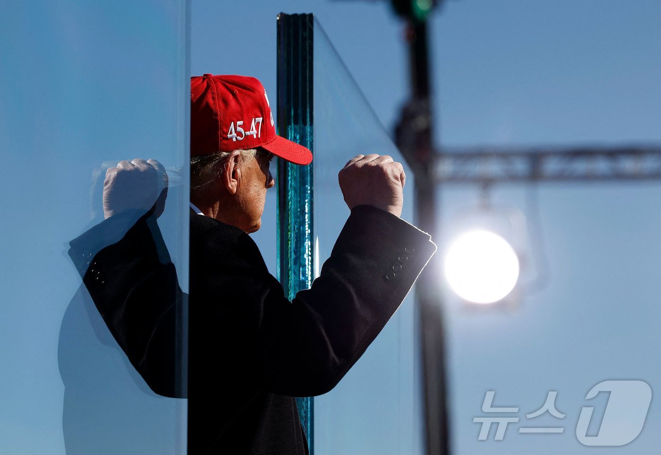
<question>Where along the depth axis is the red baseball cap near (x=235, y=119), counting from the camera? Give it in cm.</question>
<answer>160.4</answer>
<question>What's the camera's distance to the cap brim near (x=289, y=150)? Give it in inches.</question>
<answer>65.4</answer>
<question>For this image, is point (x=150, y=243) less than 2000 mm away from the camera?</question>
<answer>Yes</answer>
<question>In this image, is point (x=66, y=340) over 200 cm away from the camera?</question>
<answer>No</answer>
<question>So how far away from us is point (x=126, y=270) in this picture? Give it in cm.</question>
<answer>131.3</answer>
